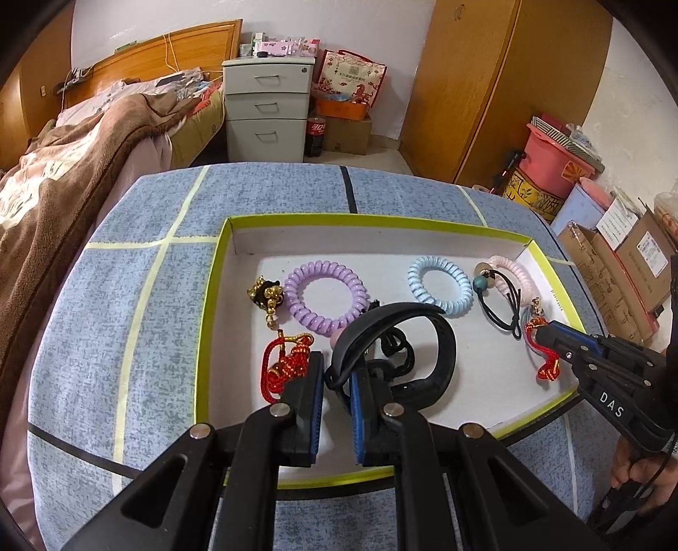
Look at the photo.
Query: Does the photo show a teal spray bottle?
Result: No
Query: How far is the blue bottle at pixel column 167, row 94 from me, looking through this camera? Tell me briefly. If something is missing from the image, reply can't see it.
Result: can't see it
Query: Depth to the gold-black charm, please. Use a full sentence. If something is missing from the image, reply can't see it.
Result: In camera coordinates, the gold-black charm has a depth of 14.4 centimeters.
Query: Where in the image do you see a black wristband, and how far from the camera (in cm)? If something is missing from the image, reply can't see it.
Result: column 445, row 353, 12.8 centimeters
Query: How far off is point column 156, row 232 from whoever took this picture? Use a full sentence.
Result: The distance between the camera and point column 156, row 232 comes out to 18.2 centimeters.
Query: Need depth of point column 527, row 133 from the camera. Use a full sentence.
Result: From the lens, point column 527, row 133 is about 66.8 centimeters away.
